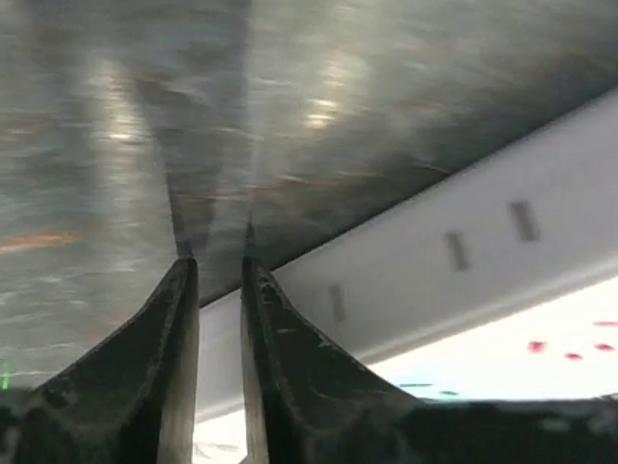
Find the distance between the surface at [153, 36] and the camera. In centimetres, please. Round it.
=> 9 centimetres.
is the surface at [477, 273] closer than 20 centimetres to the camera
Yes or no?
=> Yes
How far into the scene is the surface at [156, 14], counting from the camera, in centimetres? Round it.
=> That's 8 centimetres.
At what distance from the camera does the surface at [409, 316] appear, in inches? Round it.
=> Roughly 5 inches from the viewpoint.
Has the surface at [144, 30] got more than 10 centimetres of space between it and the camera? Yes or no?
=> No
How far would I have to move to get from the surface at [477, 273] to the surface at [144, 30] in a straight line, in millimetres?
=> Roughly 71 millimetres in a straight line.
